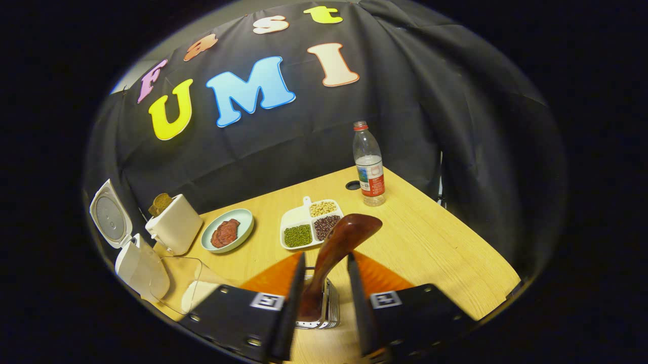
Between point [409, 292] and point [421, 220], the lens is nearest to point [409, 292].
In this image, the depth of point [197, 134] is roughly 53.5 cm.
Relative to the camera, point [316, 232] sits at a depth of 33.9 cm.
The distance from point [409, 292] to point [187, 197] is 97.5 cm.
